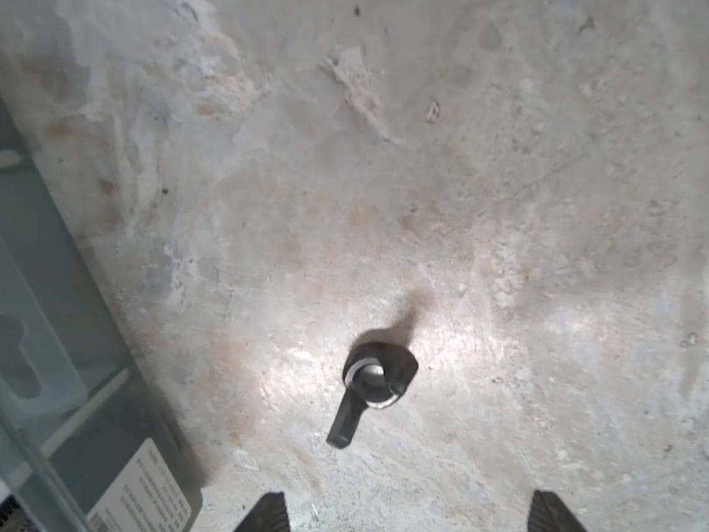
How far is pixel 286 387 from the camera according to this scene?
15.3cm

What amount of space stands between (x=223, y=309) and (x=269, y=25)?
82 millimetres

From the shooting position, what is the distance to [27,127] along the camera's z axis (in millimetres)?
135

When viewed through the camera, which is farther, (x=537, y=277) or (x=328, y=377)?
(x=328, y=377)

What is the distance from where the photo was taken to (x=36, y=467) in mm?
116

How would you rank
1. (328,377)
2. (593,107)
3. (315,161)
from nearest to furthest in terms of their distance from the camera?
(593,107) → (315,161) → (328,377)

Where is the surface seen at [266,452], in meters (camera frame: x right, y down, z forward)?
(-0.033, 0.067, 0.167)

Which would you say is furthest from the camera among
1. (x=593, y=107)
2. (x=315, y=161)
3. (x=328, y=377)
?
(x=328, y=377)

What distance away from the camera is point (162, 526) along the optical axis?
151 mm

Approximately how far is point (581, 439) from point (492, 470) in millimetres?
33

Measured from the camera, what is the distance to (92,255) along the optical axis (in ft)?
0.480

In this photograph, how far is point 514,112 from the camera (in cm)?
10.2

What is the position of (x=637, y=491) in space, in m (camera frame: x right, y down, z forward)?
(0.101, 0.075, 0.135)

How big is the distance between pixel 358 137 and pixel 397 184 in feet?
0.052

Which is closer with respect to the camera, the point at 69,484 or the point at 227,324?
the point at 69,484

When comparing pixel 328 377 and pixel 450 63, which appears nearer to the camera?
pixel 450 63

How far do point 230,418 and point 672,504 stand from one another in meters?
0.164

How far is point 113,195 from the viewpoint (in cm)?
13.9

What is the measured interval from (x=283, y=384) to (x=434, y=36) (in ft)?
0.374

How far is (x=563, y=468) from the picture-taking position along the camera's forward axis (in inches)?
5.47

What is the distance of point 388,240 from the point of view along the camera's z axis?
4.85 inches

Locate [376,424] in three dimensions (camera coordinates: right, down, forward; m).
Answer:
(0.009, 0.053, 0.150)

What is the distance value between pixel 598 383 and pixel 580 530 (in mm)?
64
